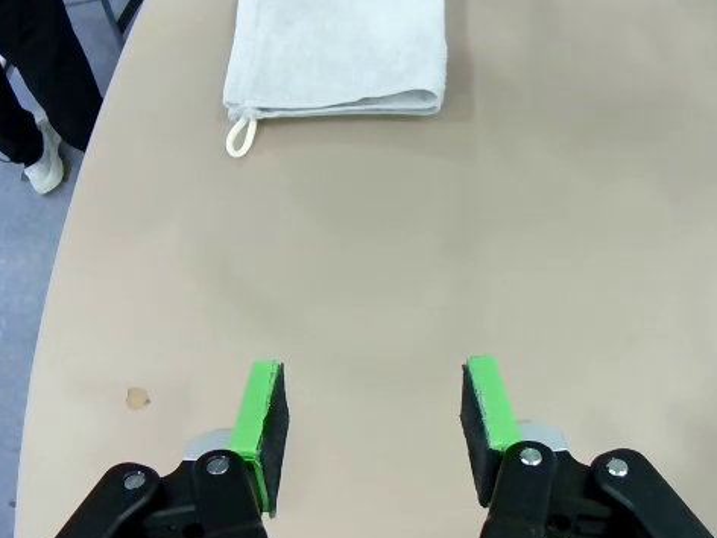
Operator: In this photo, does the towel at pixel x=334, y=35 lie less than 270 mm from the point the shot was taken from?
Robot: no
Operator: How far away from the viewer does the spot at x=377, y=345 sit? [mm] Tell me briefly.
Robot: 373 mm, roughly.
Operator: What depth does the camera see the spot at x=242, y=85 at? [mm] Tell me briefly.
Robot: About 432 mm.
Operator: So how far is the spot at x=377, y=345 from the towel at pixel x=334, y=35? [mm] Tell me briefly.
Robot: About 263 mm.
